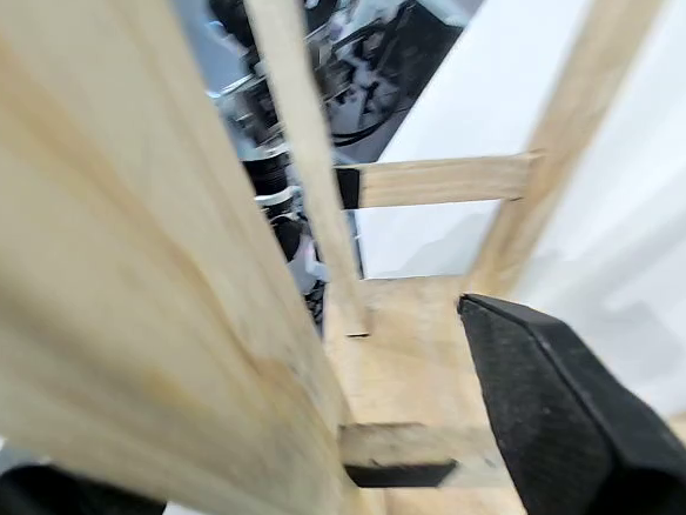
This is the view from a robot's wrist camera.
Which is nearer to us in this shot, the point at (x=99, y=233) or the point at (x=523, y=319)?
The point at (x=99, y=233).
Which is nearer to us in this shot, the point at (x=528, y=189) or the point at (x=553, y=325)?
The point at (x=553, y=325).
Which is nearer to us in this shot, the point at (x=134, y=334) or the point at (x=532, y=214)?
The point at (x=134, y=334).
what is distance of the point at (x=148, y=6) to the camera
6.6 cm.
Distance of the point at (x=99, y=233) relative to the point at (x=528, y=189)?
20.9 cm.
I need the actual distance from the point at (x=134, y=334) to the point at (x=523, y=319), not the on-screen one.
6.9 cm.
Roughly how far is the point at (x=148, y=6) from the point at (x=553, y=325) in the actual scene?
9.4 cm.
